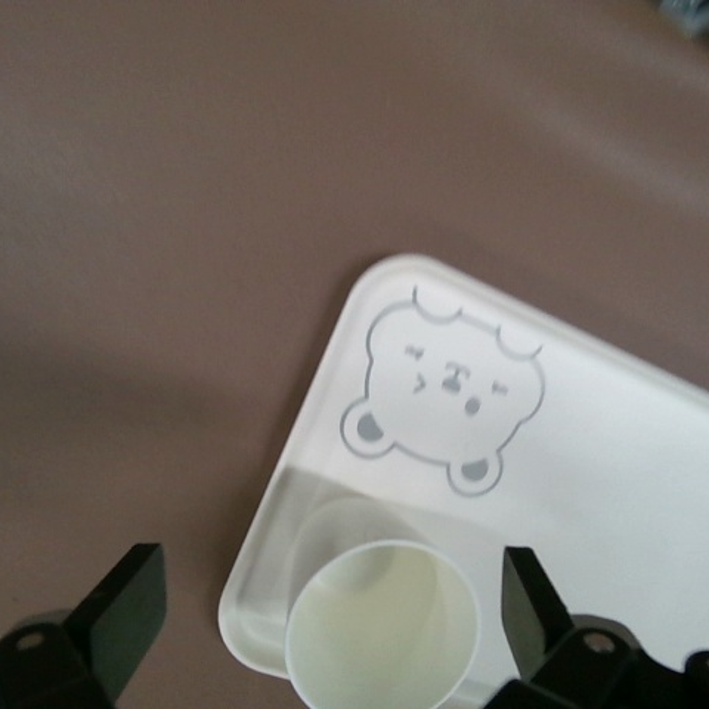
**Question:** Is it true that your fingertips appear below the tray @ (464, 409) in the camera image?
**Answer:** Yes.

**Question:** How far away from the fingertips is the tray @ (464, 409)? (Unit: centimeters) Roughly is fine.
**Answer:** 15 centimetres.

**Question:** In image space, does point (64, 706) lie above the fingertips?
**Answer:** No.

